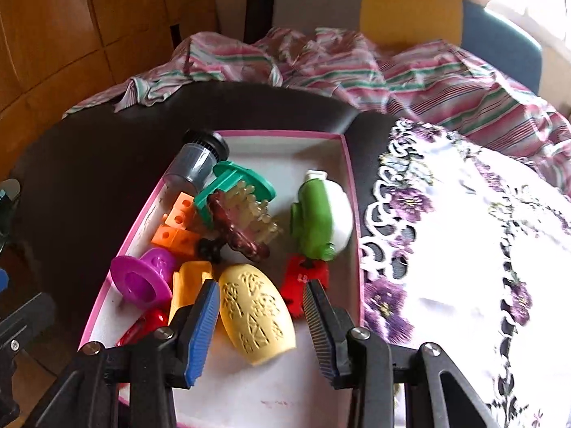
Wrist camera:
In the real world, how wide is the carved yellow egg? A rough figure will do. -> Approximately 4 cm
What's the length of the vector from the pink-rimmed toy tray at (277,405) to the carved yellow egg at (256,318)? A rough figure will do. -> Approximately 6 cm
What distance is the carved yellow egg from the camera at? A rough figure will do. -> Approximately 14 cm
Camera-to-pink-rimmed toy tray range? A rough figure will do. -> Approximately 13 cm
